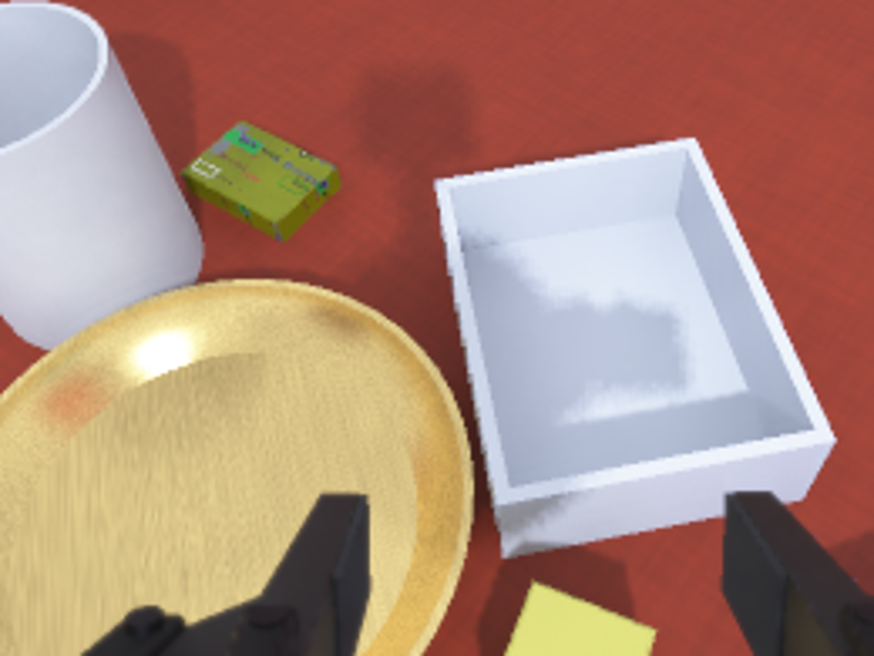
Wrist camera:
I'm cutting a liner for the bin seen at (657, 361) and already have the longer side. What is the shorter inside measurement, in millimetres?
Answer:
99
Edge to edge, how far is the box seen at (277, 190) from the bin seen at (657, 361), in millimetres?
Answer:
65
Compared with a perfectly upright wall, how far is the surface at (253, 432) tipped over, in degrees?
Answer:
90
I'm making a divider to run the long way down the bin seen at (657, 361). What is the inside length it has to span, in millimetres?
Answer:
130
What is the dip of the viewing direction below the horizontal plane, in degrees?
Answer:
56
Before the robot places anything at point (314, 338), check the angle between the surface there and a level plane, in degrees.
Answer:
43
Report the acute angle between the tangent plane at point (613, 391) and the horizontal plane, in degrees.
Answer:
0
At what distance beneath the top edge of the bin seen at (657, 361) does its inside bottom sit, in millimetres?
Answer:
41
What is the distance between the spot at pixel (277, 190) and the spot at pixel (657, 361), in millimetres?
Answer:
185
